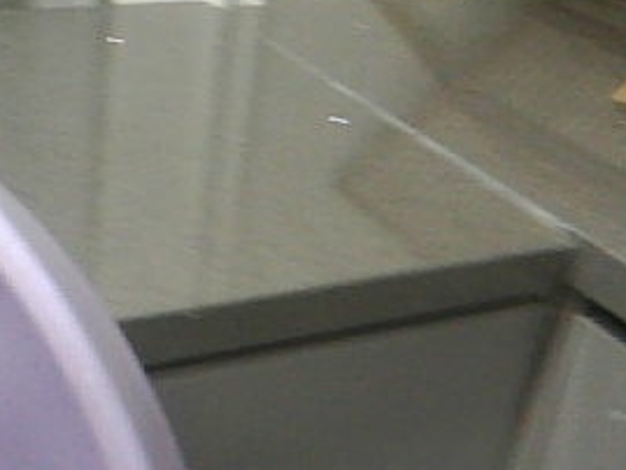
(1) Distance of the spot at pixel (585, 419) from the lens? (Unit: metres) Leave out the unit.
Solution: 0.881
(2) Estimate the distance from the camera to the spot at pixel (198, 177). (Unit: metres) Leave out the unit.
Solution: 0.884
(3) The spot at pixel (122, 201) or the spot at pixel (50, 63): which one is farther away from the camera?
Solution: spot at pixel (50, 63)
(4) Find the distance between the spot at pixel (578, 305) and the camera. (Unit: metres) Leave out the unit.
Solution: 0.872
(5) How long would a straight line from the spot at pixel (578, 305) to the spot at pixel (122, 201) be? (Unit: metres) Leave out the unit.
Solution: 0.344
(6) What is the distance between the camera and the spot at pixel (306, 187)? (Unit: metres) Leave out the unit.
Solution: 0.885
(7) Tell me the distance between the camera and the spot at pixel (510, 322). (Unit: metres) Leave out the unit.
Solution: 0.866
